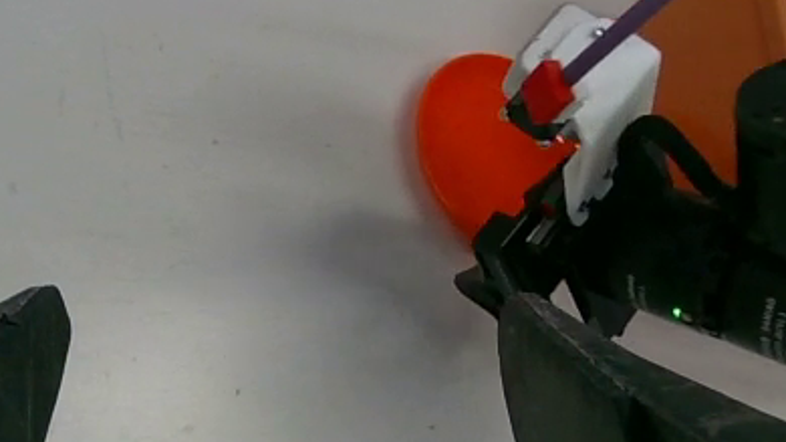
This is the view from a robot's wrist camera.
the orange-red plate seen at (x=460, y=142) ahead of fingertips along the tool axis - 28.4 cm
the orange-red plate seen at (x=460, y=142) L/R of the gripper - right
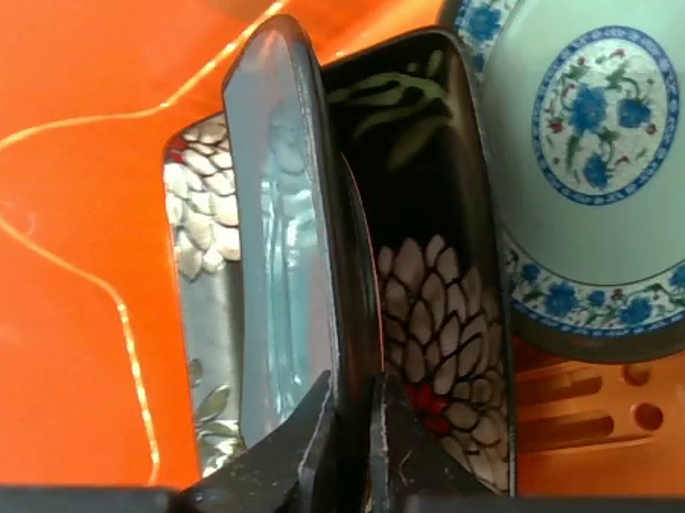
the tilted teal plate seen at (x=276, y=219) ahead of fingertips along the tool axis - 4.1 cm
the tilted teal plate seen at (x=276, y=219) L/R of the gripper - left
